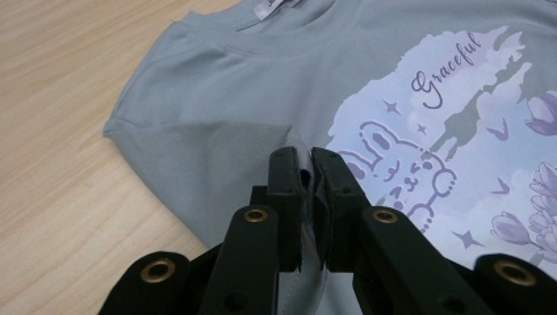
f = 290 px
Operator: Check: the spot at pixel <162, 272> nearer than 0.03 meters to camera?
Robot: No
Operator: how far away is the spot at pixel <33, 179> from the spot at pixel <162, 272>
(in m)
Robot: Close to 0.182 meters.
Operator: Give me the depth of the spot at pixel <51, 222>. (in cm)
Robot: The camera is 17.5 centimeters from the spot at pixel <51, 222>.
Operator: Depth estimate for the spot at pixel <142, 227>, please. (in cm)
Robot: Somewhere near 17.5 centimeters.
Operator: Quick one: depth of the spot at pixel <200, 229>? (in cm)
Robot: Depth: 17.3 centimeters.
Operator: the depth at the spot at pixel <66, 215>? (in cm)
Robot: It's roughly 17.7 centimeters from the lens.
